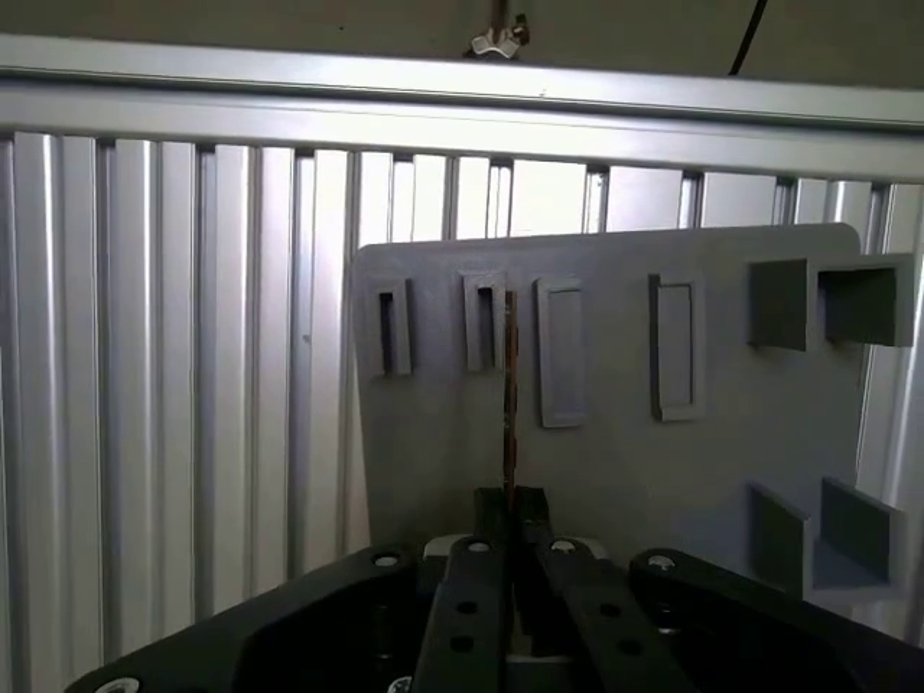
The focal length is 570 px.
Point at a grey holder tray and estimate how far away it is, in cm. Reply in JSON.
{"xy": [690, 360], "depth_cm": 22.5}
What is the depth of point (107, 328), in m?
0.23
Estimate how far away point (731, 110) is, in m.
0.23
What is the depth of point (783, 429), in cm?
23.6
